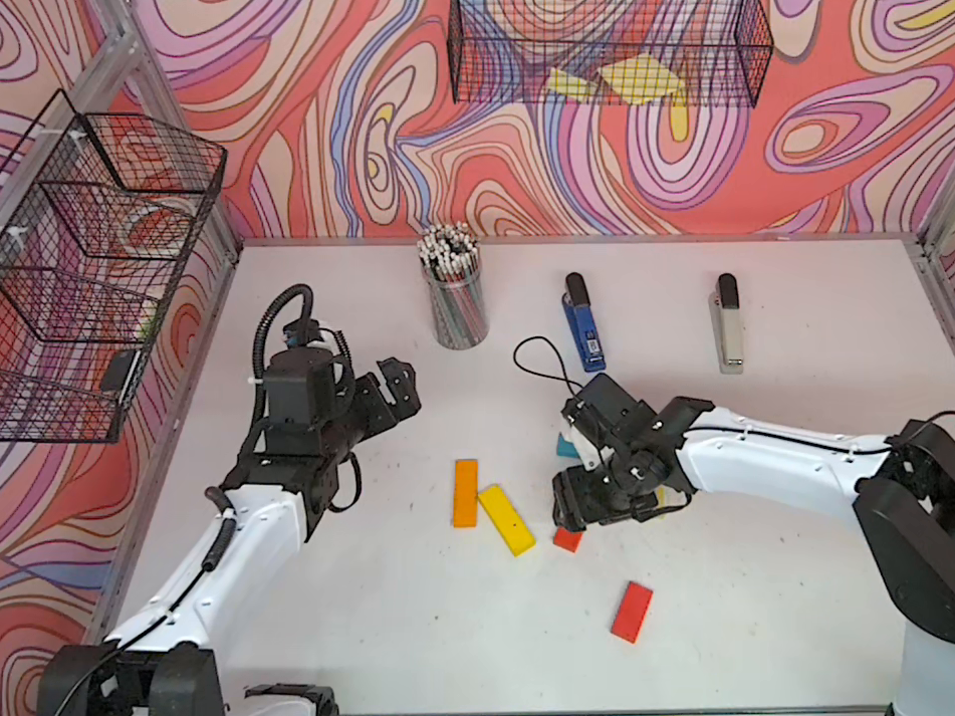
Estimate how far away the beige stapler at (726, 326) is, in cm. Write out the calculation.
Actual span ≈ 15.0 cm
Edges: (721, 277), (731, 376)
Apparent span = √((731 - 721)² + (376 - 277)²) = 100 px
Focal length ≈ 740 px
Depth = focal length · actual span / apparent span = 740 · 15.0 / 100 = 111.0 cm
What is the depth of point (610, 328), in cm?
111.3
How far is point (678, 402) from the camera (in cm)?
70.8
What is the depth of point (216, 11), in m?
0.96
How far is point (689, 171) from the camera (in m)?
1.18
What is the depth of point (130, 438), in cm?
98.7
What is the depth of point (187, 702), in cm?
40.9
